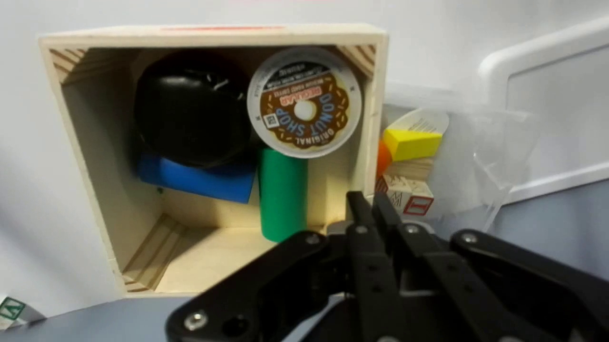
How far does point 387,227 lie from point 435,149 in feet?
0.944

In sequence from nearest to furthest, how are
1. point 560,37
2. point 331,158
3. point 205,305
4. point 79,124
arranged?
point 205,305 → point 79,124 → point 331,158 → point 560,37

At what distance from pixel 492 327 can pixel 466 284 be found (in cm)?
1.8

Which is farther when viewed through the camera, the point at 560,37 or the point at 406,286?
the point at 560,37

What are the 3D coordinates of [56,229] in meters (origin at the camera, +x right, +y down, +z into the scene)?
(-0.323, 0.073, 0.452)

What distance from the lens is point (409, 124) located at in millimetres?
377

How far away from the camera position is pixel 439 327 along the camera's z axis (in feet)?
0.276

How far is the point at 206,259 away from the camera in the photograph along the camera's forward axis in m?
0.211

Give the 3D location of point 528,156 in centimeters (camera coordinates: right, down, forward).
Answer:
(26.6, -1.9, 41.8)

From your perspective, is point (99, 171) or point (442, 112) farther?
point (442, 112)

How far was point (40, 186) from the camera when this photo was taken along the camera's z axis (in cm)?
41.5

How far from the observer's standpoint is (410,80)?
1.193ft

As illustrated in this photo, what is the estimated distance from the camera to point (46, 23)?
318 mm

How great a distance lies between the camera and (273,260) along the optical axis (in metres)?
0.108

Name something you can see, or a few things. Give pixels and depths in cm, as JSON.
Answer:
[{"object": "green cylinder", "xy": [283, 194], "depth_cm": 20.2}, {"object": "Donut Shop coffee pod", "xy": [304, 128], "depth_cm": 15.7}]

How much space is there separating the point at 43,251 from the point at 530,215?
2.101ft

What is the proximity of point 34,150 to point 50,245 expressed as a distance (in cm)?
15.0

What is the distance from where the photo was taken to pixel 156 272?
0.198m
